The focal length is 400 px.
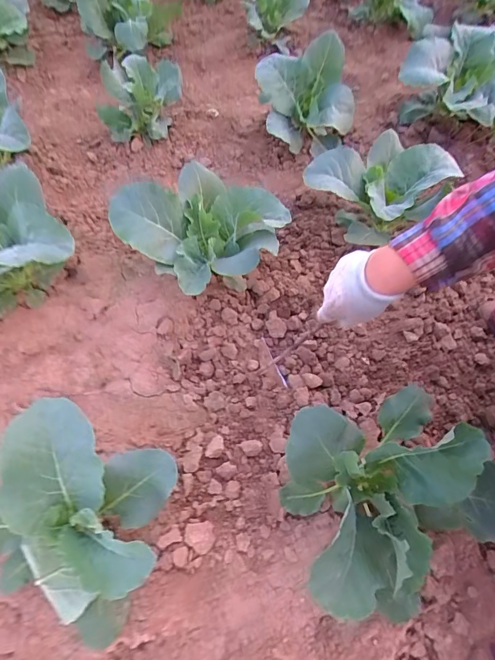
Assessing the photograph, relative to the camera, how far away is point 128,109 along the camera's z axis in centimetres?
100.3

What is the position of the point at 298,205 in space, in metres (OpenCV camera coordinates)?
(0.126, -0.311, 0.990)

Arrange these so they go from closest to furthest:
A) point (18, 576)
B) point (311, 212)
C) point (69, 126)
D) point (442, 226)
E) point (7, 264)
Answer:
point (442, 226), point (18, 576), point (7, 264), point (311, 212), point (69, 126)

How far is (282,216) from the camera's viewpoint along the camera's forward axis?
2.498 feet

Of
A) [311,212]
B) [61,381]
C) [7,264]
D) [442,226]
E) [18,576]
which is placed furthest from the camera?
[311,212]

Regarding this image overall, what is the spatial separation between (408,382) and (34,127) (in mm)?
1203

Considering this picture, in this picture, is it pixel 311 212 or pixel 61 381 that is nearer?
pixel 61 381

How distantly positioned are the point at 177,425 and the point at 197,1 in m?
1.966

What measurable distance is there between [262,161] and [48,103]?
27.99 inches

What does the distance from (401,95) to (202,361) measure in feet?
3.775

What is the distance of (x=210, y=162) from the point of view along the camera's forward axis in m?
1.073

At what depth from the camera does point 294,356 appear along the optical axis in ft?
2.459

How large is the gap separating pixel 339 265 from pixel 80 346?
533 millimetres

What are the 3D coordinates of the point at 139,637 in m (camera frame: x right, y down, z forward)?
(-0.140, 0.398, 0.515)

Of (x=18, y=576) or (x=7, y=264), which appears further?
(x=7, y=264)

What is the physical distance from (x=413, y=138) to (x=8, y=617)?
1397mm

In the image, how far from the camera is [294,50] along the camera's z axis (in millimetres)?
1499

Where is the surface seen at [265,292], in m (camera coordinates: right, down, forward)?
(0.037, -0.078, 0.823)

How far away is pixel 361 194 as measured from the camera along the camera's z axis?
34.68 inches

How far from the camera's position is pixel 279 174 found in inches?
41.88

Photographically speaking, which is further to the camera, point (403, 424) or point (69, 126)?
point (69, 126)

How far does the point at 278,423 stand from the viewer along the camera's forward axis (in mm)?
686

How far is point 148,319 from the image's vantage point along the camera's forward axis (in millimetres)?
790
